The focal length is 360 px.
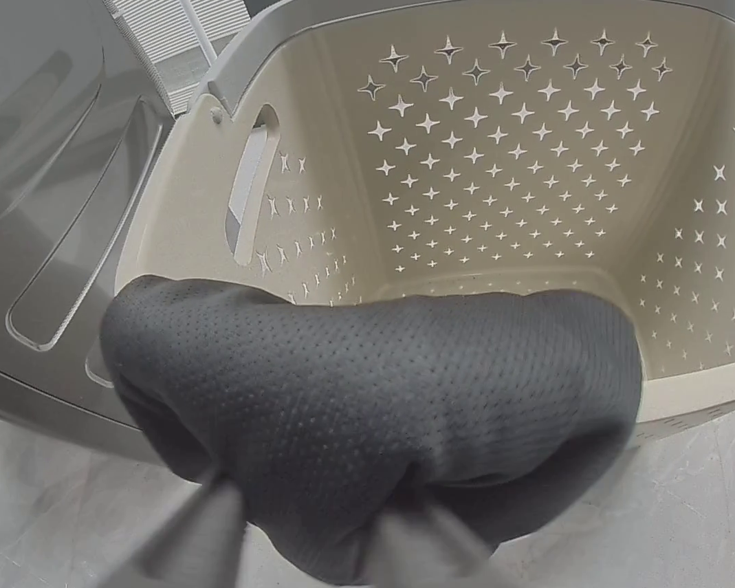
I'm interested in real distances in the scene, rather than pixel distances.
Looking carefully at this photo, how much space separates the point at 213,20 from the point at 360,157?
1.921 feet

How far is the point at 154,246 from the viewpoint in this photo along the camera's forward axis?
0.094 metres

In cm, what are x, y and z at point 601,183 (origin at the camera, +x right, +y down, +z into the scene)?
(23.5, -10.2, 32.0)

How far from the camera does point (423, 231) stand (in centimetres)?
39.4

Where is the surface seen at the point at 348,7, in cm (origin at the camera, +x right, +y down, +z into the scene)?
(-0.5, -18.6, 19.1)

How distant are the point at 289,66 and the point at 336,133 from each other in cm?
7.0

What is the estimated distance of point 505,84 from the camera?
242 mm

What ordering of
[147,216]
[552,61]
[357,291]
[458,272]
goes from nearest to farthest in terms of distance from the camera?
[147,216] < [552,61] < [357,291] < [458,272]

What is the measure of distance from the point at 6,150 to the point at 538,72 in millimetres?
392

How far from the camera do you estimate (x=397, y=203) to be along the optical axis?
354 mm

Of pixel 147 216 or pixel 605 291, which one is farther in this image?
pixel 605 291

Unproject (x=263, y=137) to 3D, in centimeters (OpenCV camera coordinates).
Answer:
(-6.2, -9.6, 19.9)

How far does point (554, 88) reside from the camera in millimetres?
242

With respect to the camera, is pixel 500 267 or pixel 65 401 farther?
pixel 500 267

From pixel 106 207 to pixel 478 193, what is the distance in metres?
0.353

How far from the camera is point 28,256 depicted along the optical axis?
0.178 meters

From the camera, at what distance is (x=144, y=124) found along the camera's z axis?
302mm

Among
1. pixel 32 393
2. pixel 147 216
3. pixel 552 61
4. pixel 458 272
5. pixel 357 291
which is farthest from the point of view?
pixel 458 272

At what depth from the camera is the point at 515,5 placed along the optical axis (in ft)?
0.630

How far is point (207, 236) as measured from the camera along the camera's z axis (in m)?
0.131

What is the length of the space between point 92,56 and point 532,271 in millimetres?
544

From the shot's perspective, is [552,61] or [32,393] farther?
[552,61]

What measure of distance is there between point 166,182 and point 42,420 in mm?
227
